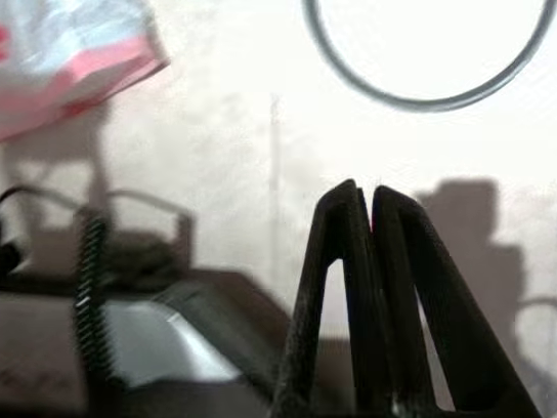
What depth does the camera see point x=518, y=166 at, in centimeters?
It's about 67 cm away.
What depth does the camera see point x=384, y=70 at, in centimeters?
It's about 69 cm away.
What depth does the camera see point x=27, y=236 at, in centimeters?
It's about 82 cm away.
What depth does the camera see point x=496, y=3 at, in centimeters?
It's about 65 cm away.
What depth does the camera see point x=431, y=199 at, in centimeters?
It's about 70 cm away.
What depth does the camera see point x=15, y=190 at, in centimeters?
It's about 81 cm away.
